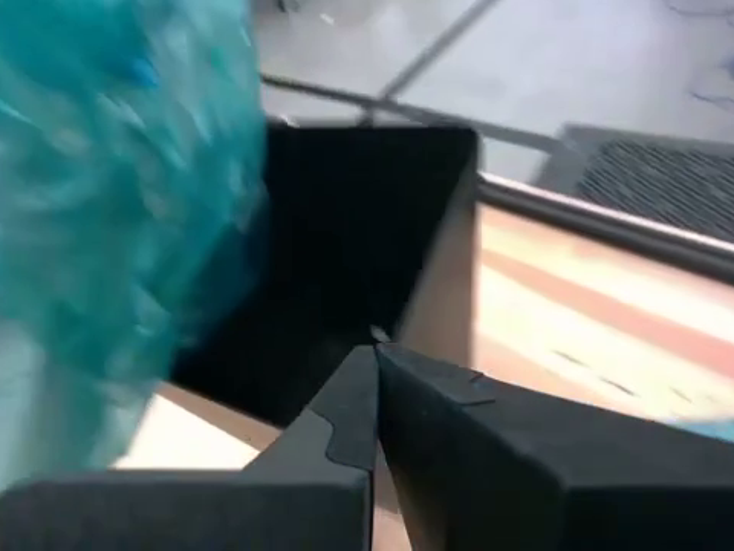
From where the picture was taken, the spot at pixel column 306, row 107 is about 229 cm away.
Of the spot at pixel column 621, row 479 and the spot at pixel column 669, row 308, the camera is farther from the spot at pixel column 669, row 308.
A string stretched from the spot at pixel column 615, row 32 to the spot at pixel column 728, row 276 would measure 197 cm.
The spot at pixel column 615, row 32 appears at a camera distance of 202 cm.
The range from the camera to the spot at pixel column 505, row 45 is 219 cm.
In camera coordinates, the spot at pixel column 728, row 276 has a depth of 44 cm.
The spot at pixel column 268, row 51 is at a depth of 277 cm.
